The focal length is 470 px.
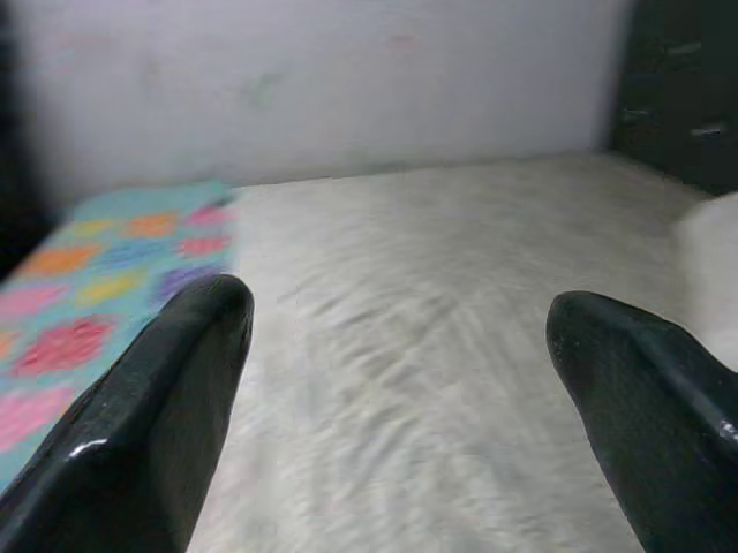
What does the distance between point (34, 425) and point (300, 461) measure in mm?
378

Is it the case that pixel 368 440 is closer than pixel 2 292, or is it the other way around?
pixel 368 440

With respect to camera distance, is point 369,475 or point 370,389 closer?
point 369,475

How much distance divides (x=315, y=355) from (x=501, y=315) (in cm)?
32.1

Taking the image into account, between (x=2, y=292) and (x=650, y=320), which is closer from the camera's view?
(x=650, y=320)

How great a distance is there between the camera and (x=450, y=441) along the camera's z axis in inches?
22.78

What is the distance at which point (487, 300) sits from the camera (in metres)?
0.839

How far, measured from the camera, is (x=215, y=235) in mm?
1122

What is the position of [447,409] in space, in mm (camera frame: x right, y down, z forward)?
(101, 177, 623)

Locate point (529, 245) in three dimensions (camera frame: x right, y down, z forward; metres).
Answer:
(0.341, -0.068, 1.012)

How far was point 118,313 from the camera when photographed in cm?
85.2

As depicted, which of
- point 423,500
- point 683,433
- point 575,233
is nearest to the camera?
point 683,433

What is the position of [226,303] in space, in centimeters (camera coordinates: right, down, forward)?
(-2.7, 0.5, 8.7)

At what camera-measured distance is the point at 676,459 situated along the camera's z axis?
64mm

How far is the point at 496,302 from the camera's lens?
0.834m

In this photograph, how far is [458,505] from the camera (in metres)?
0.506

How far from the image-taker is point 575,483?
52.0 cm

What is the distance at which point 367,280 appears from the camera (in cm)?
91.6

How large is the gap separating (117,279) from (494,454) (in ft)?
2.637

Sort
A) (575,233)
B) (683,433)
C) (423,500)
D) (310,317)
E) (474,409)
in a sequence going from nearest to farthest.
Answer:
1. (683,433)
2. (423,500)
3. (474,409)
4. (310,317)
5. (575,233)

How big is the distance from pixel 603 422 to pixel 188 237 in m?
1.139

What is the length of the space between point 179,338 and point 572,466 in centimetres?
57.4

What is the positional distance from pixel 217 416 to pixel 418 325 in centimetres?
71.1
